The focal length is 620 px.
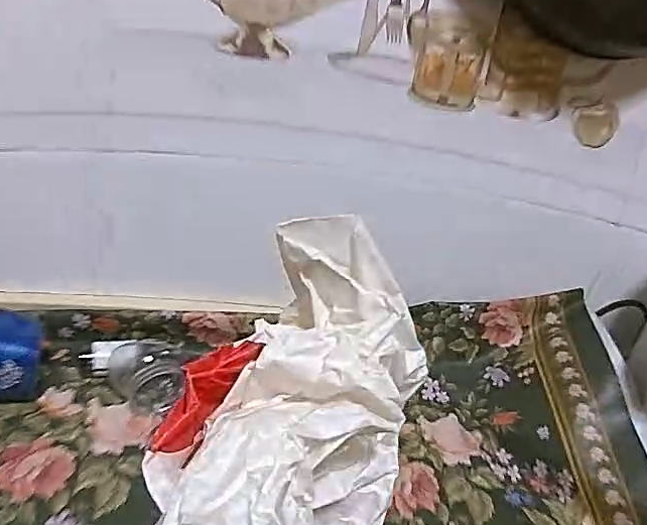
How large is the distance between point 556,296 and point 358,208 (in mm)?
205

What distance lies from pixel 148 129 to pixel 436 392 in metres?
0.314

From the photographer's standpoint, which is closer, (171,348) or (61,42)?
(61,42)

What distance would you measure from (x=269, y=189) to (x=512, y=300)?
235 mm

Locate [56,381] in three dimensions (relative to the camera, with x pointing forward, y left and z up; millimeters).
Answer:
(438, 204, -85)

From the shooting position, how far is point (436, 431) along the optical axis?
468 mm

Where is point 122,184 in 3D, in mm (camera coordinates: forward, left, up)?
(449, 148, 63)

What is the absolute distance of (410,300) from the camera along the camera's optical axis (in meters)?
0.531

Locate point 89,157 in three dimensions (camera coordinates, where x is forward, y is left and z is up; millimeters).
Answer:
(434, 169, 84)

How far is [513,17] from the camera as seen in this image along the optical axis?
427mm

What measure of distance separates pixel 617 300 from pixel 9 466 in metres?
0.502

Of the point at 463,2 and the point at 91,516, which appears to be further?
the point at 463,2

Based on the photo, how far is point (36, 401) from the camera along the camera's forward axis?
0.415 metres

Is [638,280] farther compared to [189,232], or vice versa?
[638,280]

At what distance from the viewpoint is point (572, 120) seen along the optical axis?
47.2 centimetres

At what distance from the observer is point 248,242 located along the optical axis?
0.487 m

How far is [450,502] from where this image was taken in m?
0.405

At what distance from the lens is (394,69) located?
438mm

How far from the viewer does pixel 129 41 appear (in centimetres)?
40.1

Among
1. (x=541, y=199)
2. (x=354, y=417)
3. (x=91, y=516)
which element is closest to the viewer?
(x=354, y=417)

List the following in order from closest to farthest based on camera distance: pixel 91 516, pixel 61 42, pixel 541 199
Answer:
pixel 91 516 < pixel 61 42 < pixel 541 199

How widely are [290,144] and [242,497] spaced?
15.03 inches

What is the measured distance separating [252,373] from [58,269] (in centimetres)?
39.8
